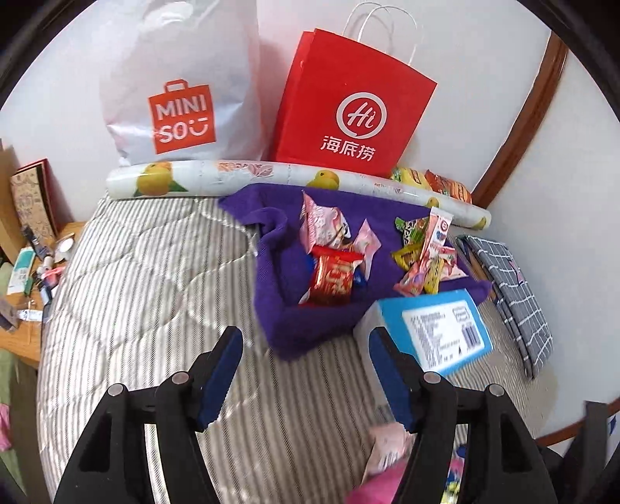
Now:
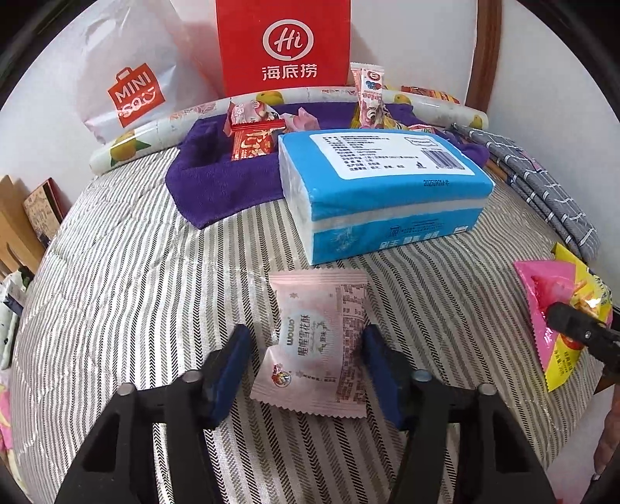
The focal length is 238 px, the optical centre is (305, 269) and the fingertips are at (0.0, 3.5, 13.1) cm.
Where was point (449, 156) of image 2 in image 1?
[474, 331]
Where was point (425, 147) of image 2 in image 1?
[463, 324]
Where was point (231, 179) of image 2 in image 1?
[325, 327]
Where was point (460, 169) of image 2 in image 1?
[478, 345]
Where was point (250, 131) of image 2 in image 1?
[334, 260]
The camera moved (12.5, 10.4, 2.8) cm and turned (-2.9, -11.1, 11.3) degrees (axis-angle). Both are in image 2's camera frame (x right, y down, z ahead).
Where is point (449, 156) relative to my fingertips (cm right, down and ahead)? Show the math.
In image 1: (474, 331)
Lens distortion: too large to triangulate
Depth by eye ~ 14.6 cm
Right of the camera ~ 11.2 cm
Down from the camera ~ -8.8 cm
Offset = (right, down, depth) - fingertips = (11.2, -8.8, 14.6) - (0.0, 3.5, 13.1) = (11.2, -12.3, 1.5) cm
Is that point where the fingertips would close? no
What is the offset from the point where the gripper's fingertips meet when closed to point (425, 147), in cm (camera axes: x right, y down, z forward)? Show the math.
In image 1: (463, 324)
Lens distortion: too large to triangulate
Depth by eye ~ 15.0 cm
Right of the camera ~ 9.3 cm
Down from the camera ~ -9.4 cm
Offset = (right, down, depth) - fingertips = (9.3, -9.4, 15.0) - (0.0, 3.5, 13.1) = (9.3, -12.9, 1.9) cm
Is that point where the fingertips would close? no
